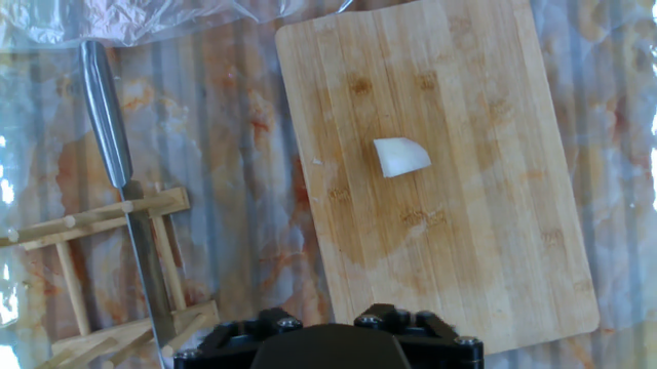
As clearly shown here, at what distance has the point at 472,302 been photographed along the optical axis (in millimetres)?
417

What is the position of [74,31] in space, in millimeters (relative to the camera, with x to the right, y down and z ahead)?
(-243, -151, 437)

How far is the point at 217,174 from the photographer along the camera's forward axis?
1.439 feet

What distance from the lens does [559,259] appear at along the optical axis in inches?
16.41

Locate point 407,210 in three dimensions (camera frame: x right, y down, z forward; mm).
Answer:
(67, 18, 418)

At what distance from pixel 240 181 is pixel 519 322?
285 mm

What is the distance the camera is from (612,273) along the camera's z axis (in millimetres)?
432

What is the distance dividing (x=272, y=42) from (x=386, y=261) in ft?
0.756

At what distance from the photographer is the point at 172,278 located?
0.432 m

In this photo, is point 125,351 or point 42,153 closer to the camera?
point 125,351

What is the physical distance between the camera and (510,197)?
1.371 feet

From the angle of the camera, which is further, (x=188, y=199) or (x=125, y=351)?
(x=188, y=199)

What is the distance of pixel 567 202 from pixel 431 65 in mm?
173

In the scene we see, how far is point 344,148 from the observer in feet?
1.376

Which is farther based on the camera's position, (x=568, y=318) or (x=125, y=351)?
(x=568, y=318)

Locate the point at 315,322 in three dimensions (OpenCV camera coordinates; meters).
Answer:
(-0.016, 0.123, 0.434)

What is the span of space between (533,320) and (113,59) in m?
0.455

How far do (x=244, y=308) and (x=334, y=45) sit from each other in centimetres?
25.6

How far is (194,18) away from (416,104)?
220mm

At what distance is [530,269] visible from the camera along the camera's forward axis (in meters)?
0.417

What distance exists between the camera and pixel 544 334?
0.415 meters
